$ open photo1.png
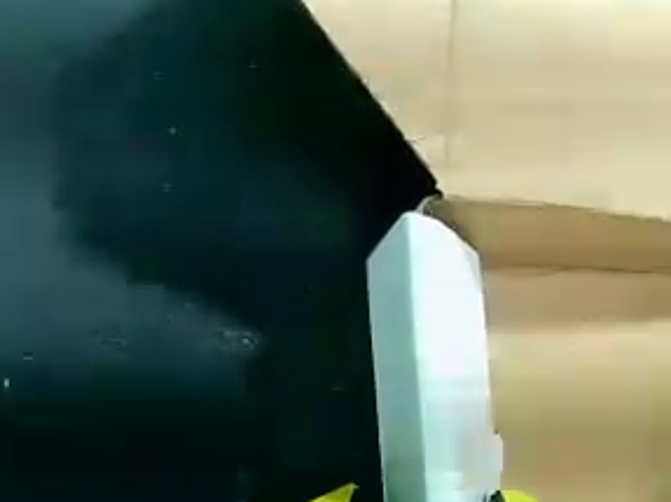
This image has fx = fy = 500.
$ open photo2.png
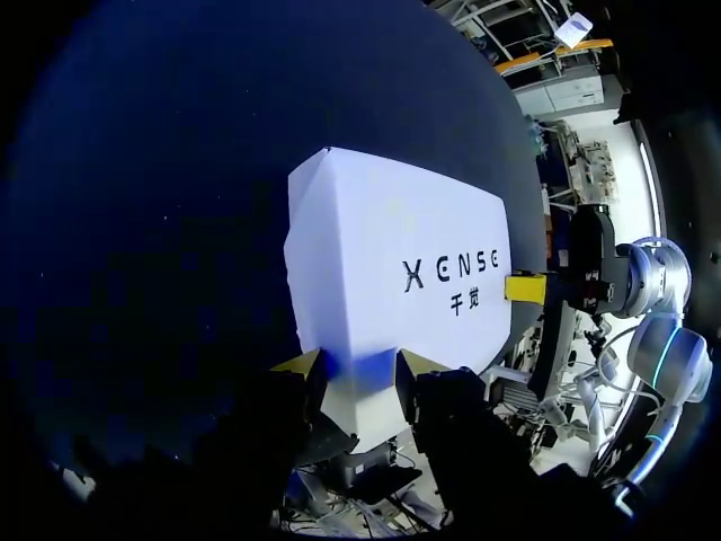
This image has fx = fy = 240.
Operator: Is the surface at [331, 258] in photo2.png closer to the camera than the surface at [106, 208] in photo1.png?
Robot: Yep.
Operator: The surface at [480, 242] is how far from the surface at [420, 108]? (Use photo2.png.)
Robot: About 14.6 cm.
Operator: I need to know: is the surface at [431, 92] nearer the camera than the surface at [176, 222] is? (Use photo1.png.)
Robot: Yep.
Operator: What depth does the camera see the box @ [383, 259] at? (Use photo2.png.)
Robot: About 10.3 cm.
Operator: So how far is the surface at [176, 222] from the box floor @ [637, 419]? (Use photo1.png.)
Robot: About 14.7 cm.
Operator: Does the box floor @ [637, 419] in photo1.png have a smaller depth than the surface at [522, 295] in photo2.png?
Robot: Yep.
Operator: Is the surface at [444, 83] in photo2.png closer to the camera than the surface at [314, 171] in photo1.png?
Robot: Nope.
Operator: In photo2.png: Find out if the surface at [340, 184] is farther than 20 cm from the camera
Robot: Nope.
